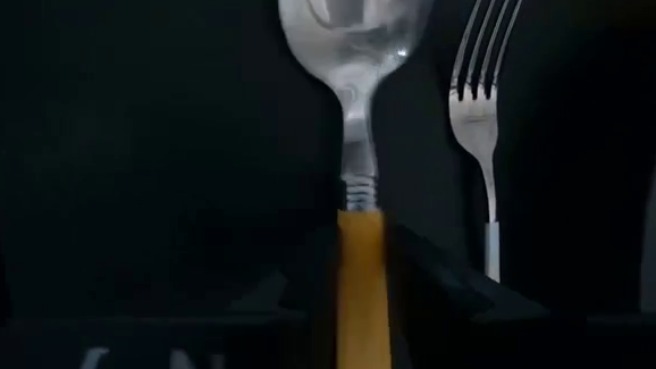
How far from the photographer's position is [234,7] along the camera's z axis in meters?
0.108

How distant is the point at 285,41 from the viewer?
0.364 ft

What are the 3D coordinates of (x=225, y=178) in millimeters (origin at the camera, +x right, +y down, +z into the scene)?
(-31, -2, 111)

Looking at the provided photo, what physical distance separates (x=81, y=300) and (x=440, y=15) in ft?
0.446

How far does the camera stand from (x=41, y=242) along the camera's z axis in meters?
0.097

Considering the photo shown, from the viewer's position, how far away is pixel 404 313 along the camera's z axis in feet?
0.296

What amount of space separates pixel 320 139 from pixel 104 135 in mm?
61

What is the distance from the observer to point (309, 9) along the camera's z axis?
105 millimetres

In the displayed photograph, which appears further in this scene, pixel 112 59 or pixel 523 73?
pixel 523 73

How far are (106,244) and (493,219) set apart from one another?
122mm

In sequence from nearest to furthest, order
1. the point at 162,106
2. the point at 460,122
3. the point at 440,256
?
the point at 440,256, the point at 162,106, the point at 460,122

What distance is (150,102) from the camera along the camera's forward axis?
103 mm

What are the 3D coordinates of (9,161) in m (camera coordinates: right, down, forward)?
(-0.081, -0.006, 0.094)

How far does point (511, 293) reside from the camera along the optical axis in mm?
66

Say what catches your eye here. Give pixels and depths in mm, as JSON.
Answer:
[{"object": "spoon", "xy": [360, 143], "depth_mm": 109}, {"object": "fork", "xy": [482, 120], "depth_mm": 129}]

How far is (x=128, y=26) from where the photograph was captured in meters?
0.100

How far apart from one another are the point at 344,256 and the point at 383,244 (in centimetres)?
1.1

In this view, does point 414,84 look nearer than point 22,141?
No
